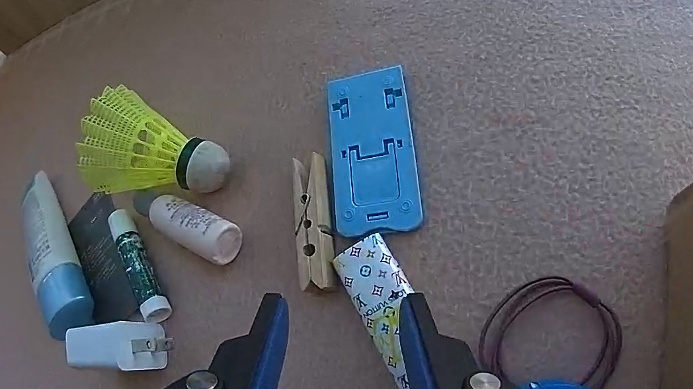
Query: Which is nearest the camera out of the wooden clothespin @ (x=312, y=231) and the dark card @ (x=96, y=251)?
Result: the wooden clothespin
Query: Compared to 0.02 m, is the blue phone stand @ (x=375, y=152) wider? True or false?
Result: true
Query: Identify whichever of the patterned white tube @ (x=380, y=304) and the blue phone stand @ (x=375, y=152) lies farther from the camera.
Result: the blue phone stand
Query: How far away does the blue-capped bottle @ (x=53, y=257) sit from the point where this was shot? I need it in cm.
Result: 20.7 cm
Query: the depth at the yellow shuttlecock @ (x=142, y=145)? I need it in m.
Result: 0.185 m
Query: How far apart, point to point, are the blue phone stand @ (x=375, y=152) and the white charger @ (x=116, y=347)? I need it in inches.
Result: 5.8 in
